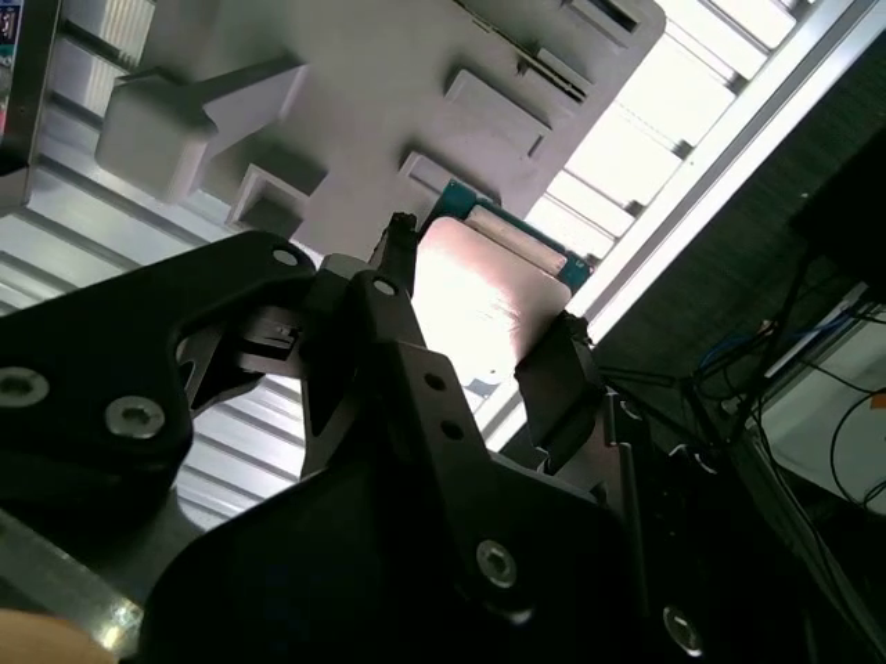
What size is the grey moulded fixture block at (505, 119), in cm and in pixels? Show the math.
Real size ~ 5.4 cm
Opposite edges: (452, 81), (539, 143)
Size in the image = sqrt((539 - 452)**2 + (143 - 81)**2) = 107 px
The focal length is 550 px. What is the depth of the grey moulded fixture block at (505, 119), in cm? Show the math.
Distance from the camera = focal length * real size / size in the image = 550 * 5.4 / 107 = 27.8 cm
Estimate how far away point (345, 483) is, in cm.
7.3
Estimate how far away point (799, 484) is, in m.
1.453
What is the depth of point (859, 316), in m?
1.108
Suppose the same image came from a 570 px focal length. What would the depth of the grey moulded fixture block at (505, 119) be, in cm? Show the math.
Distance from the camera = focal length * real size / size in the image = 570 * 5.4 / 107 = 28.8 cm
